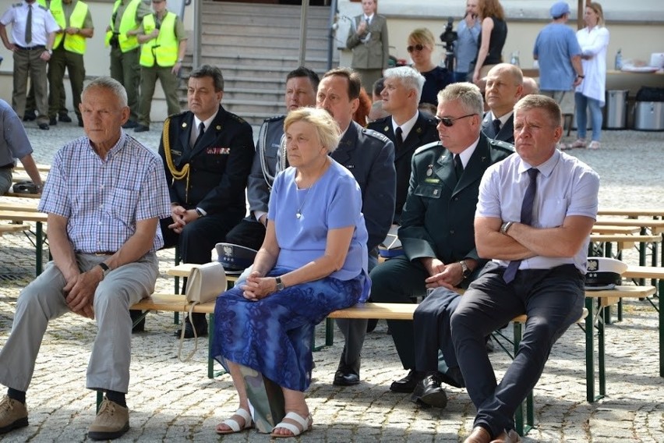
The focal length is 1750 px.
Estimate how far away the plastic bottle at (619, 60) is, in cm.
3088.5
